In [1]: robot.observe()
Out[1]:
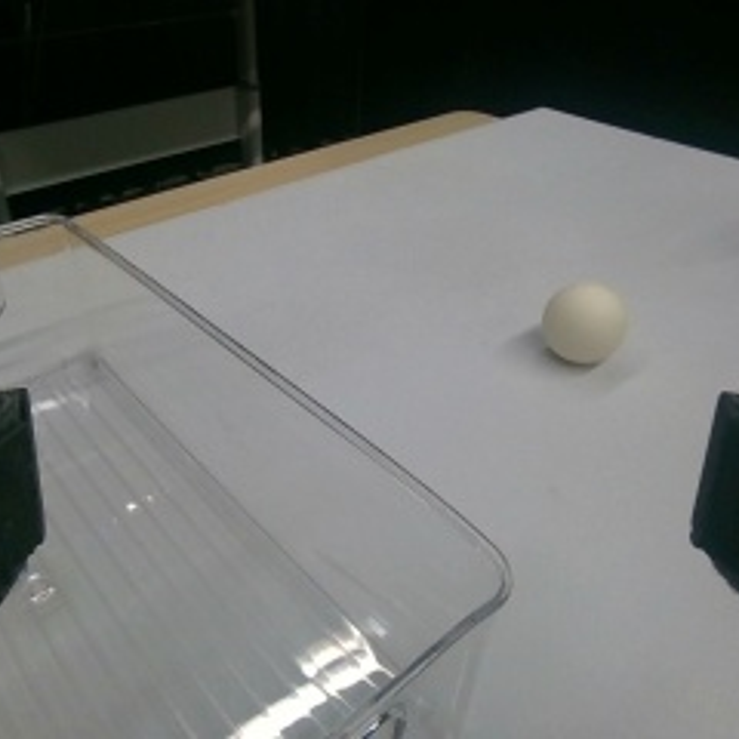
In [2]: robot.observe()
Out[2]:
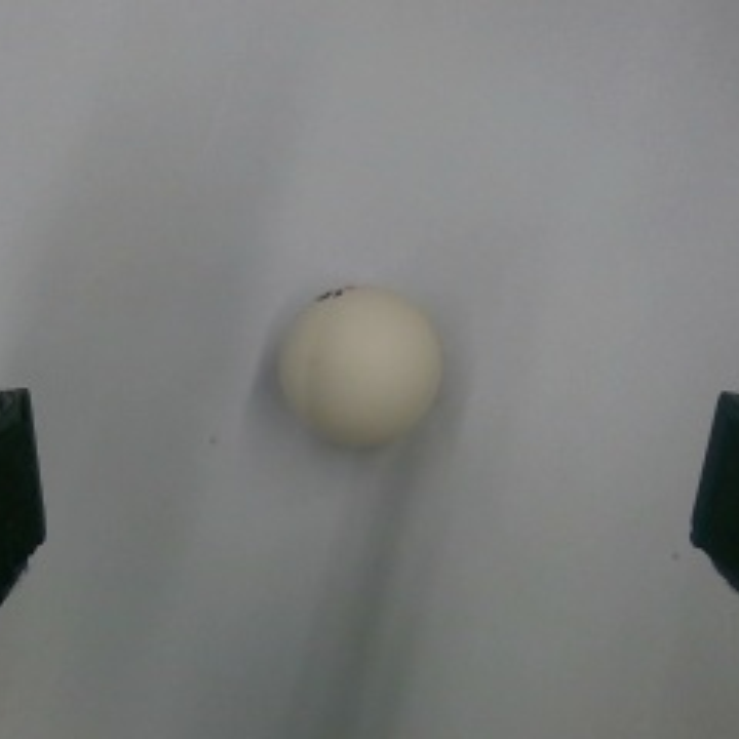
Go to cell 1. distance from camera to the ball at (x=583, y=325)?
about 320 mm
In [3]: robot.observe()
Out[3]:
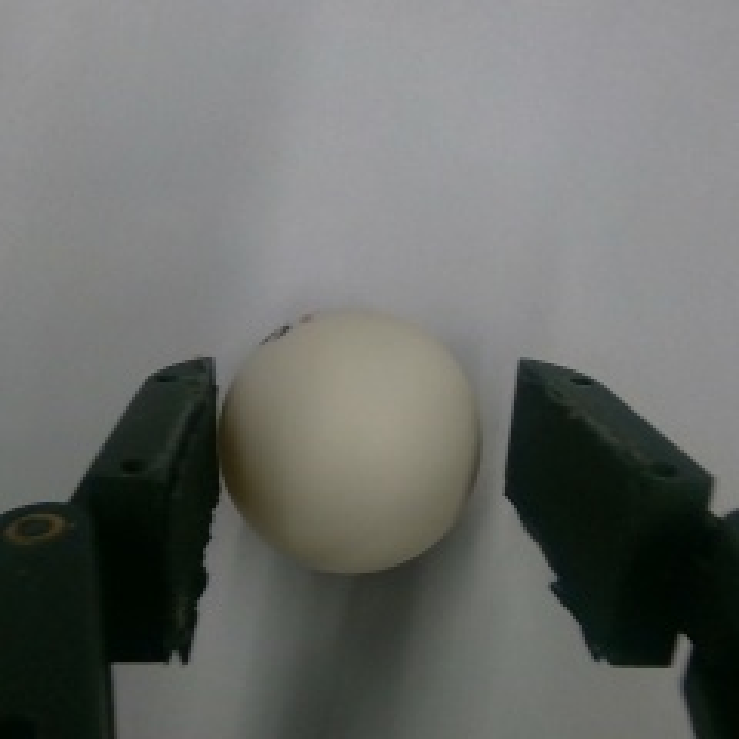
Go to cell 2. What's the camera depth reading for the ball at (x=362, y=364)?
about 154 mm
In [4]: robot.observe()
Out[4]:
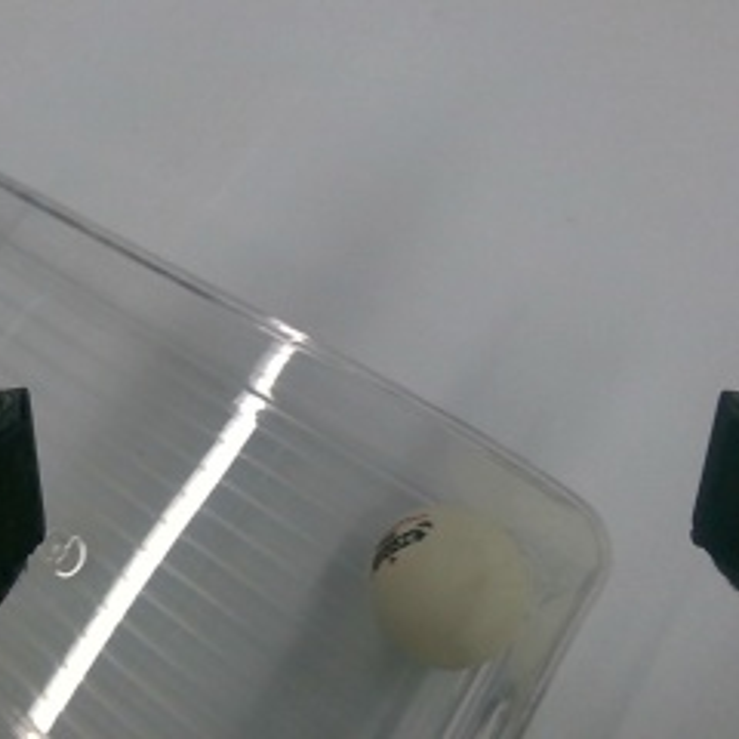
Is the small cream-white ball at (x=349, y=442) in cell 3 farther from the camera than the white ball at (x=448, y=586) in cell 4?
no
